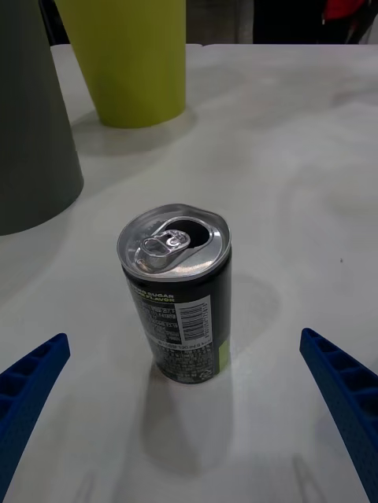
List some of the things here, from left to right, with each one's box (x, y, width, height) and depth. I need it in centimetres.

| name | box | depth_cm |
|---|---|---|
| dark gray cup | [0, 0, 83, 235] | 31.5 |
| yellow-green cup | [56, 0, 130, 128] | 42.5 |
| black soda can | [117, 204, 115, 180] | 13.6 |

